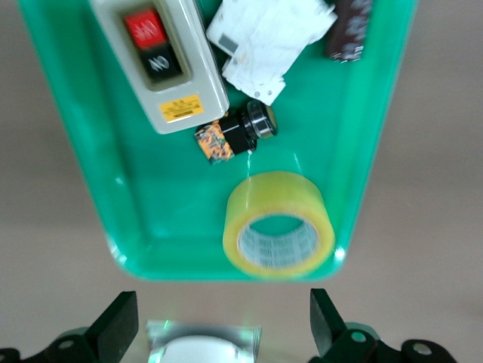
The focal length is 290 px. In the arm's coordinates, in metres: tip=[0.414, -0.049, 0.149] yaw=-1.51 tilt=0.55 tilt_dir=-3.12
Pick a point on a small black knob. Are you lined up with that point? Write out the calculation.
Small black knob: at (235, 136)
Going straight down, the gripper lands at: (236, 153)
Gap right in the picture ≈ 0.002 m
Gap up in the picture ≈ 0.033 m
Picture right, in the arm's axes = (cos(yaw), sin(yaw)) = (cos(-1.51), sin(-1.51)) = (0.061, -0.998)
Picture up, in the arm's axes = (-sin(yaw), cos(yaw)) = (0.998, 0.061)
Move = gap right × picture right + gap up × picture up = 0.002 × (0.061, -0.998) + 0.033 × (0.998, 0.061) = (0.033, 0.000) m
Goal = tip + move = (0.414, -0.049) + (0.033, 0.000) = (0.447, -0.049) m
Distance to move = √(0.033² + 0.000²) = 0.033 m
Lined up (within 0.02 m)? 0.033 ≥ 0.02, so no
